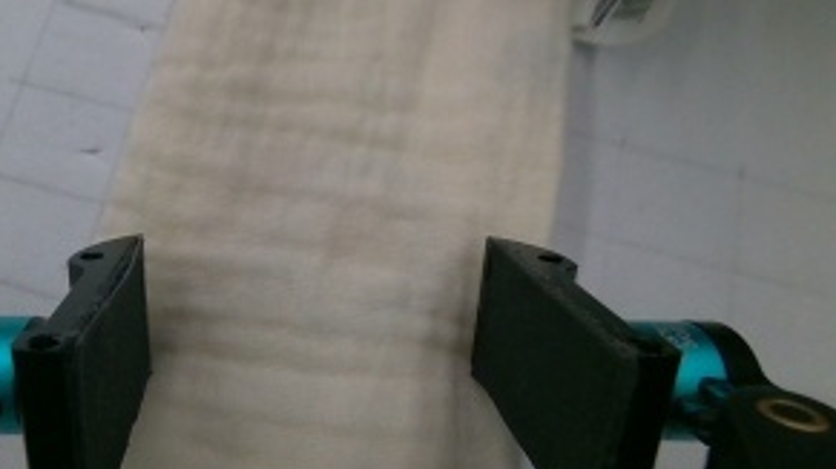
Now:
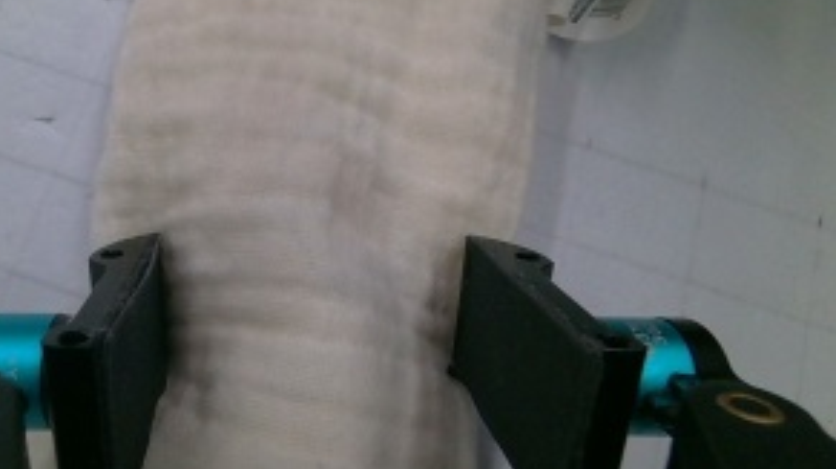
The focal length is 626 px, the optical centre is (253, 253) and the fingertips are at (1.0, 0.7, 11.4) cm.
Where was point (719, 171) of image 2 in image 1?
[756, 160]
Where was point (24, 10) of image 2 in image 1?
[63, 46]
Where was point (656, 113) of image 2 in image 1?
[687, 109]
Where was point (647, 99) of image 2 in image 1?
[677, 96]
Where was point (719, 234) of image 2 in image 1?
[761, 223]
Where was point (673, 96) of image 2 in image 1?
[703, 91]
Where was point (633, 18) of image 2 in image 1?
[657, 20]
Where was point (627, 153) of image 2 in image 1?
[661, 149]
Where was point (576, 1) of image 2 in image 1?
[597, 5]
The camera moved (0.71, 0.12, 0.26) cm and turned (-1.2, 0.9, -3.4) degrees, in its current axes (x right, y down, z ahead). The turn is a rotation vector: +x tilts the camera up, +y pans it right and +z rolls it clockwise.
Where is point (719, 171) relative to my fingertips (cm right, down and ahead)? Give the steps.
In image 1: (756, 160)
Lens distortion: small
With the camera's turn undone = (756, 160) rotated by (1.2, -0.9, 3.4) degrees = (746, 177)
Disparity in x = 746 - 719 = 27 px
Pixels from centre = 746 - 253 = 493 px
Depth = (focal length · move right - pixels from centre · move ahead) / disparity = (626 · 0.71 - 493 · 0.26) / 27 = (444.46 - 128.18) / 27 = 316.28 / 27 = 11.7 cm
Right of the camera = (x - centre x) · depth / focal length = (719 - 253) · 11.7 / 626 = 8.7 cm
Down from the camera = (y - centre y) · depth / focal length = (171 - 253) · 11.7 / 626 = -1.5 cm
From the fingertips = (right, down, depth) - fingertips = (8.7, -1.5, 11.7) - (1.0, 0.7, 11.4) = (7.7, -2.2, 0.3) cm
Between the fingers? no
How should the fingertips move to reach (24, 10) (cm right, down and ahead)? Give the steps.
In image 1: (63, 46)
Lens distortion: small
With the camera's turn undone = (63, 46) rotated by (1.2, -0.9, 3.4) degrees = (64, 19)
Disparity in x = 64 - 24 = 40 px
Pixels from centre = 64 - 253 = -189 px
Depth = (focal length · move right - pixels from centre · move ahead) / disparity = (626 · 0.71 - (-189) · 0.26) / 40 = (444.46 - (-49.14)) / 40 = 493.6 / 40 = 12.3 cm
Right of the camera = (x - centre x) · depth / focal length = (24 - 253) · 12.3 / 626 = -4.5 cm
Down from the camera = (y - centre y) · depth / focal length = (10 - 253) · 12.3 / 626 = -4.8 cm
From the fingertips = (right, down, depth) - fingertips = (-4.5, -4.8, 12.3) - (1.0, 0.7, 11.4) = (-5.5, -5.5, 0.9) cm
Between the fingers? no
